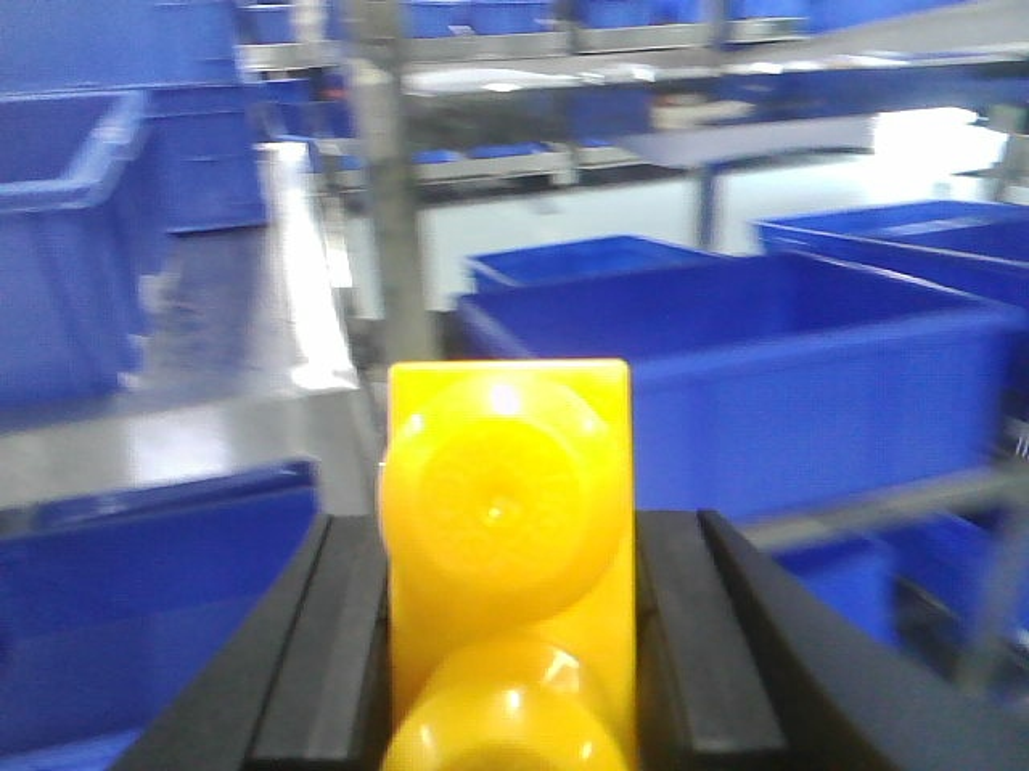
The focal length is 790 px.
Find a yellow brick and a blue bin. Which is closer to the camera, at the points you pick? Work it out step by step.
Yellow brick: pixel (507, 481), depth: about 8.5 cm
Blue bin: pixel (724, 402), depth: about 72.3 cm
Depths: 8.5 < 72.3
Answer: yellow brick
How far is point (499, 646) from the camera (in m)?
0.089
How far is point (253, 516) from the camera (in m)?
1.036
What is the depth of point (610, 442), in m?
0.091
